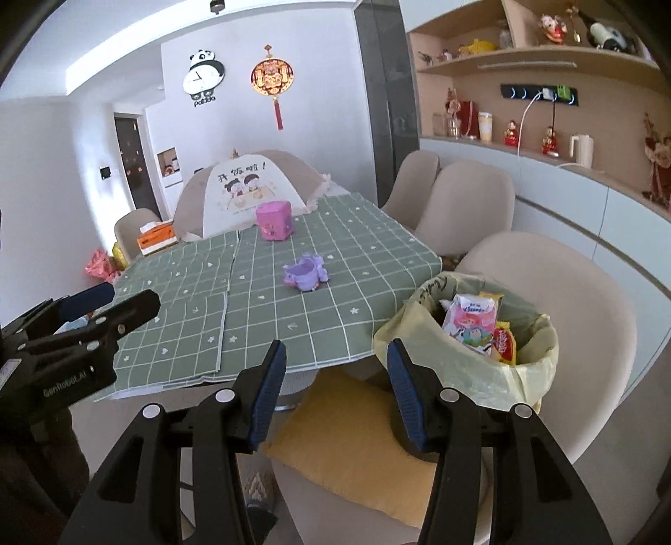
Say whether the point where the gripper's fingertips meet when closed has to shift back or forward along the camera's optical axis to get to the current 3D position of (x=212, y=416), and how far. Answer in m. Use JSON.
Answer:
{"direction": "back", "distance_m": 0.062}

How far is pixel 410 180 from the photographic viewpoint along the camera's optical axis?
51.37 inches

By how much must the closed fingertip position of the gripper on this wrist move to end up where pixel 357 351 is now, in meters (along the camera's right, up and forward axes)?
(0.030, -0.067, 0.241)

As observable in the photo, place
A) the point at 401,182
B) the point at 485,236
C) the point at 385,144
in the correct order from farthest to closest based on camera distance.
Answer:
the point at 385,144 → the point at 401,182 → the point at 485,236

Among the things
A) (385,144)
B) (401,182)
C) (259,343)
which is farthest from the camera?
(385,144)

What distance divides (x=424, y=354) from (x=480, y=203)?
871mm

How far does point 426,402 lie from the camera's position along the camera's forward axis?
0.077 meters

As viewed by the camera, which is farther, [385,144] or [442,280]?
[385,144]

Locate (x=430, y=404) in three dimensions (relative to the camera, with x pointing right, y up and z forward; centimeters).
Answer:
(3.2, -4.1, 7.7)

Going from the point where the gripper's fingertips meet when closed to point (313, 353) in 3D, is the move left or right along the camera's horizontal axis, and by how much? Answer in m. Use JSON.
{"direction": "left", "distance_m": 0.034}

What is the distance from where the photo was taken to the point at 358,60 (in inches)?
68.28

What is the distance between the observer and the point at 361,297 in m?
0.433

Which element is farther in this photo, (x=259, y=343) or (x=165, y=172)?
(x=165, y=172)

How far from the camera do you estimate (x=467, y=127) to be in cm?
124.8

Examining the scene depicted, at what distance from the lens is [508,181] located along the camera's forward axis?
766mm

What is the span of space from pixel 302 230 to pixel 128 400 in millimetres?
1353

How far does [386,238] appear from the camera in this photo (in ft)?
2.001

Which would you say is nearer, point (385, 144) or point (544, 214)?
point (544, 214)

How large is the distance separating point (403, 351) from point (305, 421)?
17.63 inches

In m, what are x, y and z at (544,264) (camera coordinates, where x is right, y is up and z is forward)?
(0.323, 0.027, 0.305)

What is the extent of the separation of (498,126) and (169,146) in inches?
181.40

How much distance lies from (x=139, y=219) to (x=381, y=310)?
171.2cm

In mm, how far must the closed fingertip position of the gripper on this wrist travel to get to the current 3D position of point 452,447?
81

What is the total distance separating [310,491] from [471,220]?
3.503ft

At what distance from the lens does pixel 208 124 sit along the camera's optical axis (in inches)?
69.91

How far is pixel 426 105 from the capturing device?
1.315m

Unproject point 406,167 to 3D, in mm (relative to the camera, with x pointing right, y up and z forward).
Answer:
(401, 659, 1350)
